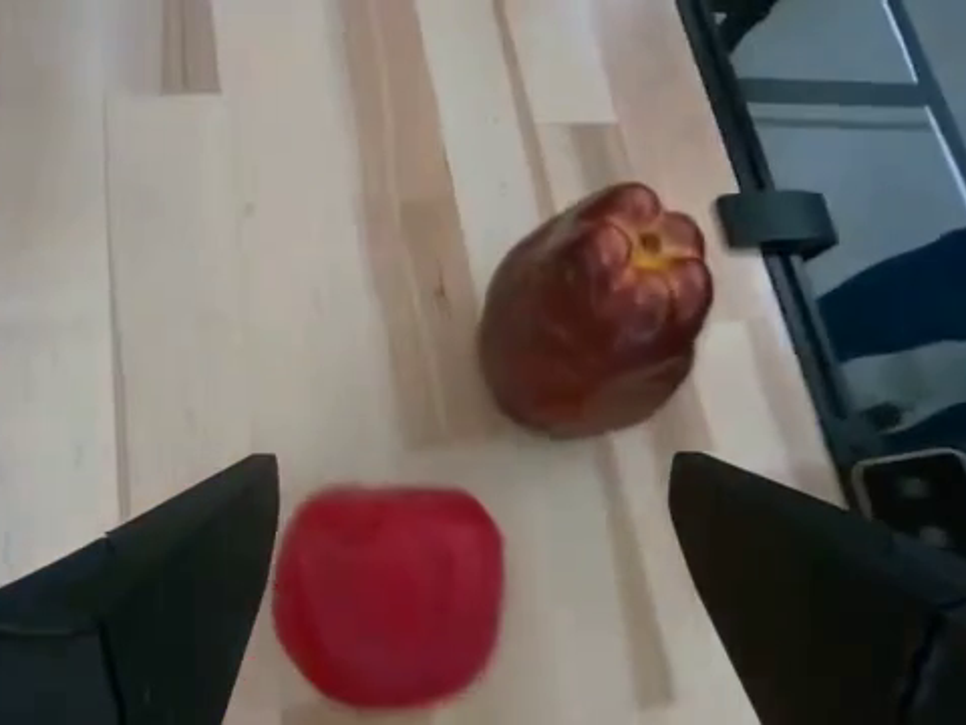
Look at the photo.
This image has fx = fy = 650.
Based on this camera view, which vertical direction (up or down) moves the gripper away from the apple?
up

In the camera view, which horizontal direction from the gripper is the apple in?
left

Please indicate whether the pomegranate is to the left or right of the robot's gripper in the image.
right

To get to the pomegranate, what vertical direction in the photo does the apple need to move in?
up

